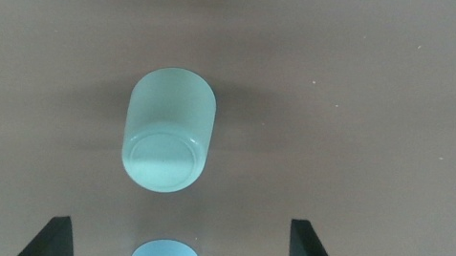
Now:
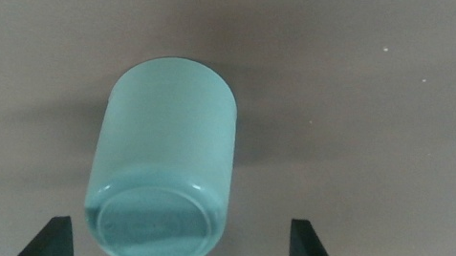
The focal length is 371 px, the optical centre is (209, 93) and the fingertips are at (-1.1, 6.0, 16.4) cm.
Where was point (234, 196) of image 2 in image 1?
[206, 171]
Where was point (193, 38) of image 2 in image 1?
[192, 56]
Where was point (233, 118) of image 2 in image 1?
[213, 115]
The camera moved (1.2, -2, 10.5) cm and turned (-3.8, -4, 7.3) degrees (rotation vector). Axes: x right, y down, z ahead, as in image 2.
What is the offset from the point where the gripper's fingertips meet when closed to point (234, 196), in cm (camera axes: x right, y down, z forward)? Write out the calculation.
Match in image 1: (206, 171)
Lens distortion: small
Corrected for the turn = (206, 171) rotated by (3.8, 4, -7.3) degrees = (240, 144)
Disparity in y = 144 − 196 = -52 px
Pixels from centre = 144 − 93 = 51 px
Depth = (focal length × move down − pixels from centre × move ahead) / disparity = (371 × (-2) − 51 × 10.5) / (-52) = (-742 − 535.5) / (-52) = -1277.5 / (-52) = 24.6 cm
Right of the camera = (x − centre x) × depth / focal length = (234 − 209) × 24.6 / 371 = 1.7 cm
Down from the camera = (y − centre y) × depth / focal length = (196 − 93) × 24.6 / 371 = 6.8 cm
Offset = (right, down, depth) − fingertips = (1.7, 6.8, 24.6) − (-1.1, 6.0, 16.4) = (2.8, 0.8, 8.2) cm
Between the fingers? no
